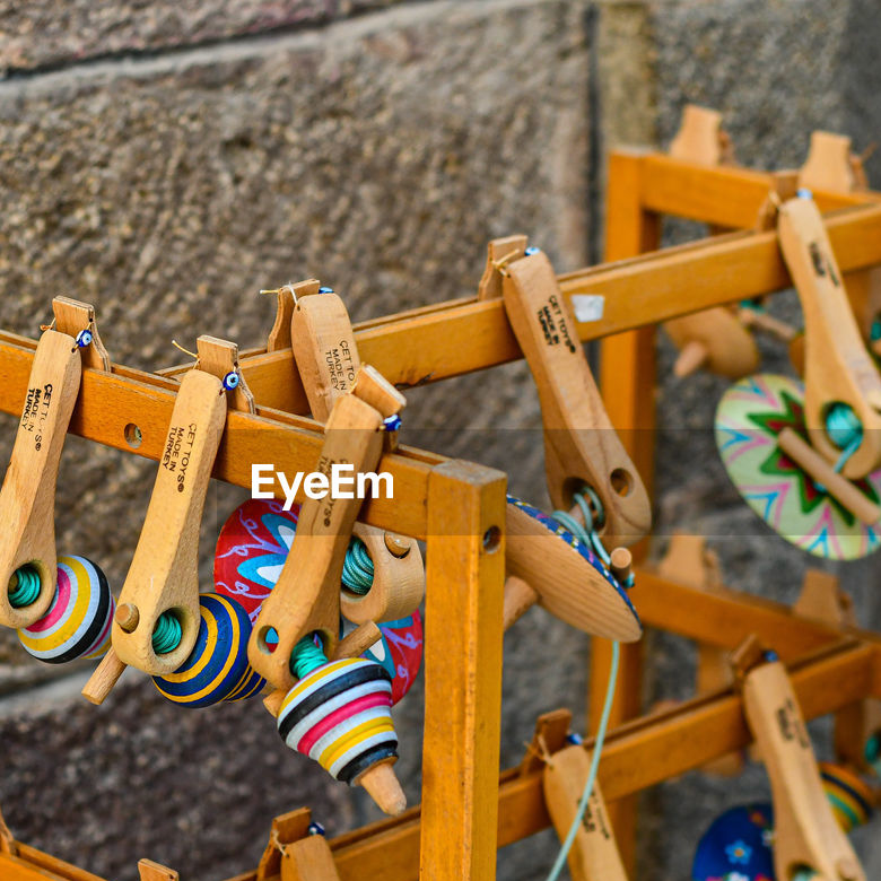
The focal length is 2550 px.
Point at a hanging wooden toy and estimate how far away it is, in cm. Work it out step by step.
Position in the image: (305, 621)
Opposite edges: (331, 773), (366, 365)
Apparent span = √((366 − 331)² + (773 − 365)²) = 409 px
True span ≈ 13.0 cm
Depth = focal length × true span ÷ apparent span = 2550 × 13.0 ÷ 409 = 81.1 cm
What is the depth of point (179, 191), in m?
1.203
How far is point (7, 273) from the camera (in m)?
1.150
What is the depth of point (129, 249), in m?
1.190
